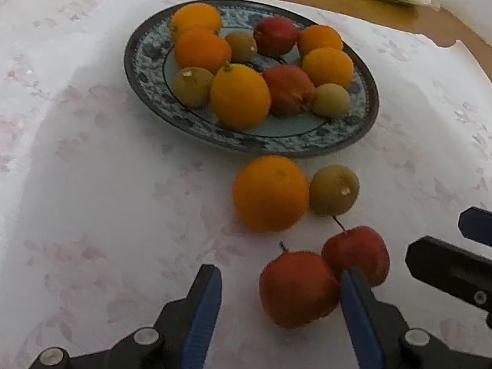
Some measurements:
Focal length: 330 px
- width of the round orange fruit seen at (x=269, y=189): 34 millimetres
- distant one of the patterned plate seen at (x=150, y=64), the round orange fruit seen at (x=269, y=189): the patterned plate
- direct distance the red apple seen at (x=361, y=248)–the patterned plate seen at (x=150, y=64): 168 millimetres
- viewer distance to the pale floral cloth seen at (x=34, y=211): 127 millimetres
